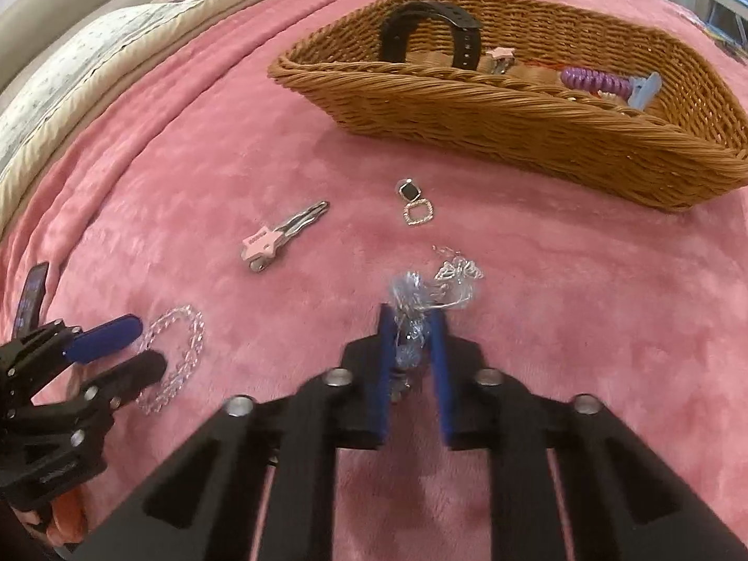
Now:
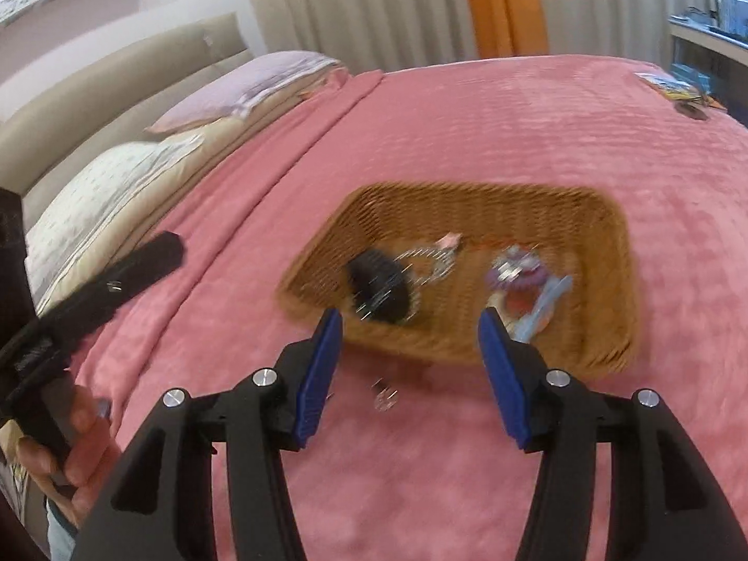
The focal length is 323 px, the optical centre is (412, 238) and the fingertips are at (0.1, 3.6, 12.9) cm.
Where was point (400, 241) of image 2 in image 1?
[436, 53]
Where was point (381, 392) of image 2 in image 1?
[410, 202]
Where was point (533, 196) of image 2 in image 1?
[605, 21]
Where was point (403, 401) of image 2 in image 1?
[444, 213]
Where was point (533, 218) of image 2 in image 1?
[605, 45]
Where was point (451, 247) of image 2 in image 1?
[505, 57]
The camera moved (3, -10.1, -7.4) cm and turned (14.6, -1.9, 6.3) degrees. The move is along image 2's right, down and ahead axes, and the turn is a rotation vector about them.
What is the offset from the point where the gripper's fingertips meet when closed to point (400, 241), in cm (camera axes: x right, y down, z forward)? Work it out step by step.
Match in image 1: (436, 53)
Lens distortion: too large to triangulate
Depth by eye ≈ 36.2 cm
Right of the camera = (x - centre x) · depth / focal length = (400 - 412) · 36.2 / 323 = -1.3 cm
Down from the camera = (y - centre y) · depth / focal length = (241 - 238) · 36.2 / 323 = 0.3 cm
Offset = (right, down, depth) - fingertips = (-1.3, 0.3, 36.2) - (0.1, 3.6, 12.9) = (-1.4, -3.3, 23.3) cm
If I closed now, would that point be between the fingertips? no
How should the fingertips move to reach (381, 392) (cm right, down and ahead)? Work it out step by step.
Match in image 1: (410, 202)
Lens distortion: too large to triangulate
Depth by eye ≈ 23.5 cm
Right of the camera ≈ -2.5 cm
Down from the camera ≈ 12.2 cm
Offset = (right, down, depth) - fingertips = (-2.5, 12.2, 23.5) - (0.1, 3.6, 12.9) = (-2.6, 8.6, 10.6) cm
If I closed now, would that point be between the fingertips? no
